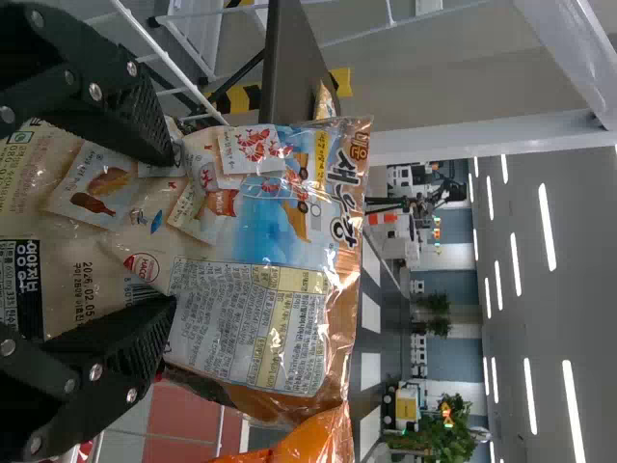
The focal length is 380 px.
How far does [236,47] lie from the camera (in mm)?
1950

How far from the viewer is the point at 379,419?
273.81 inches

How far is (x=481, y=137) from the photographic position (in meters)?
0.219

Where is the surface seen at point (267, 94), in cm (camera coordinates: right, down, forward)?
(-11.6, -34.9, 97.5)

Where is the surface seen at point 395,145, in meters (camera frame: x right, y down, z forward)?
(0.051, -0.052, 0.234)

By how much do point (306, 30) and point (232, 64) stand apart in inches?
31.60

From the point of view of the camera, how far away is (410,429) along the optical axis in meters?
7.426

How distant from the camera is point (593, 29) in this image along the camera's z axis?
5.57 inches

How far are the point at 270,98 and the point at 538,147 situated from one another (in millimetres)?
841

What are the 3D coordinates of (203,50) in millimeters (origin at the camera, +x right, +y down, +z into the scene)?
(-549, -904, 1905)

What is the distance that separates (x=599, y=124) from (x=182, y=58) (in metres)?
1.955

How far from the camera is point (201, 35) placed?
1.883 meters

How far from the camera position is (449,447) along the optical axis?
705.4 centimetres

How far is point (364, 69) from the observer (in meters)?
1.846

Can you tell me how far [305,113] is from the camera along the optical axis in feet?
3.888
